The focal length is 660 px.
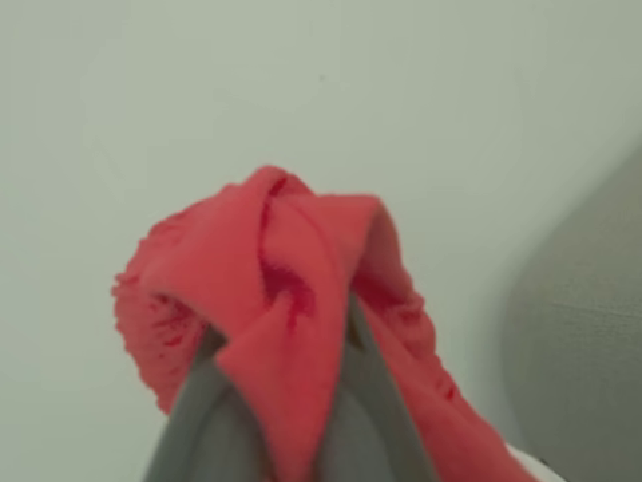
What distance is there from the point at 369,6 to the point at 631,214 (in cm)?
33.6

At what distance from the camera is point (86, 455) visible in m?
0.52

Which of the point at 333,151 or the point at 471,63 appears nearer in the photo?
the point at 333,151

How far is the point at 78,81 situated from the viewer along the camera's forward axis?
0.47m

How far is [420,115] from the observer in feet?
2.21

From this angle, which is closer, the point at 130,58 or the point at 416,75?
the point at 130,58

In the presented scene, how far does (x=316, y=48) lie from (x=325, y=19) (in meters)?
0.03

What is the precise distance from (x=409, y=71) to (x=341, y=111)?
95 millimetres

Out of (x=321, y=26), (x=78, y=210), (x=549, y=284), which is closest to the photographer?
(x=78, y=210)

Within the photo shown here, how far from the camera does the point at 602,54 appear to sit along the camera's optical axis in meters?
0.83

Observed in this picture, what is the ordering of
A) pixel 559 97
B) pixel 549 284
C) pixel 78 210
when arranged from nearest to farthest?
pixel 78 210 → pixel 549 284 → pixel 559 97

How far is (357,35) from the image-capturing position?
614 millimetres

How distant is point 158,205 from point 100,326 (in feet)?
0.34

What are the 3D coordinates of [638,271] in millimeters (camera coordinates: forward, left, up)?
(598, -282, -26)

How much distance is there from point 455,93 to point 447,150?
63 mm

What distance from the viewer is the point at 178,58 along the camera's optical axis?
0.52m

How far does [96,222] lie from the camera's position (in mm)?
499

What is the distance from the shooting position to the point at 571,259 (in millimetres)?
667

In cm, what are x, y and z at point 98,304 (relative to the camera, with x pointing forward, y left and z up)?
(50.7, 17.2, -4.9)

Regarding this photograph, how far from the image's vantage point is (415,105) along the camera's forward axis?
0.67m

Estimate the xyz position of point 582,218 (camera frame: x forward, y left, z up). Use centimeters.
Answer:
(72.7, -28.5, 2.5)

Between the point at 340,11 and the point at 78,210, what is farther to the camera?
the point at 340,11

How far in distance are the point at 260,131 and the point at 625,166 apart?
484mm
